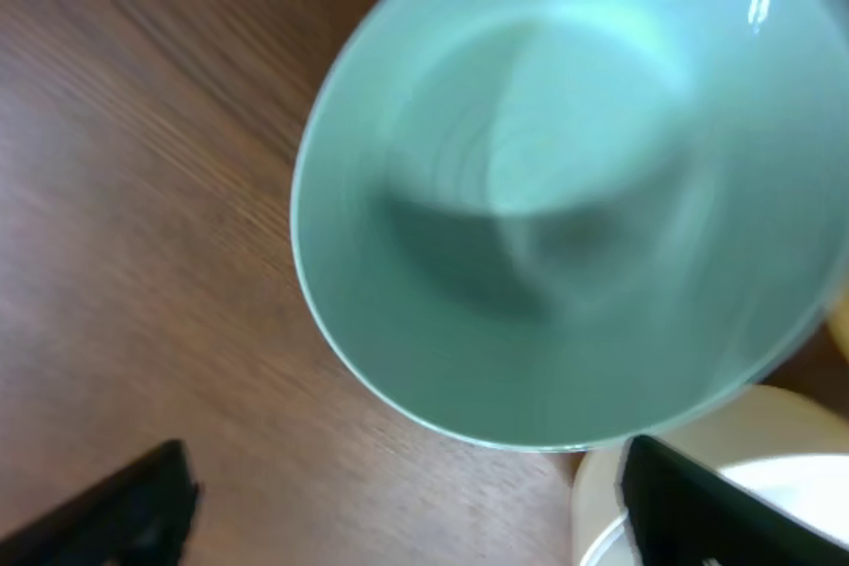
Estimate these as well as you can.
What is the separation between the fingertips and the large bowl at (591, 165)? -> Approximately 0.102 metres.
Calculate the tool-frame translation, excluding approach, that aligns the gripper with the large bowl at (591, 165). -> 0.053 metres right, 0.038 metres up.
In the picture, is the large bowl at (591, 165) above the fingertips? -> Yes.
